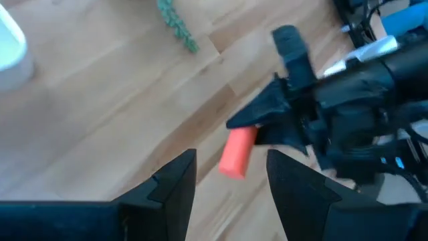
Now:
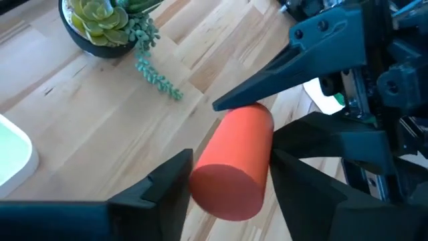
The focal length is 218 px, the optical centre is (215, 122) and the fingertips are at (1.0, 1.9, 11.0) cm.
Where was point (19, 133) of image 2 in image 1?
[14, 29]
